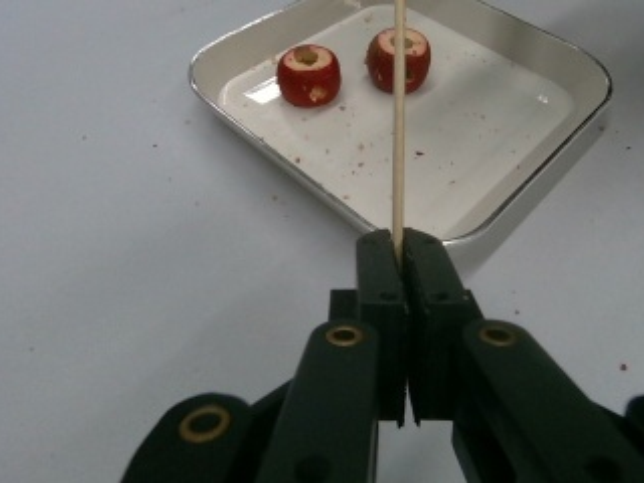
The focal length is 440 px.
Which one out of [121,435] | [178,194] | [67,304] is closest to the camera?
[121,435]

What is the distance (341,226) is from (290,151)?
0.138 ft

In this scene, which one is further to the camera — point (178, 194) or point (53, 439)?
point (178, 194)

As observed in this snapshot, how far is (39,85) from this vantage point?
0.217 meters

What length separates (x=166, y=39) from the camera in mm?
238

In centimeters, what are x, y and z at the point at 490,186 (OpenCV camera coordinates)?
(6.9, -2.3, 17.4)

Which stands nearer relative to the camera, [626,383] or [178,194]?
[626,383]

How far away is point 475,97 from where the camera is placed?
20.5cm

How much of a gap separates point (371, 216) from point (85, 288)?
10.4 cm

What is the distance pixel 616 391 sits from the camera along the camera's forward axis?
129 millimetres

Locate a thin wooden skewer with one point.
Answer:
(397,121)

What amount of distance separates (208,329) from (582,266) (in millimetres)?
135

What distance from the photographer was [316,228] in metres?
0.167

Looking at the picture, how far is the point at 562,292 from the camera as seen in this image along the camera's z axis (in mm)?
149

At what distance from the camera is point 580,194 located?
0.571 ft

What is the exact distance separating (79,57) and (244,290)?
0.167 metres

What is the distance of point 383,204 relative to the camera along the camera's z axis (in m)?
0.169

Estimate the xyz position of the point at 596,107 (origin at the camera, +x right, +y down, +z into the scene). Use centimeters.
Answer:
(11.8, -5.7, 17.8)
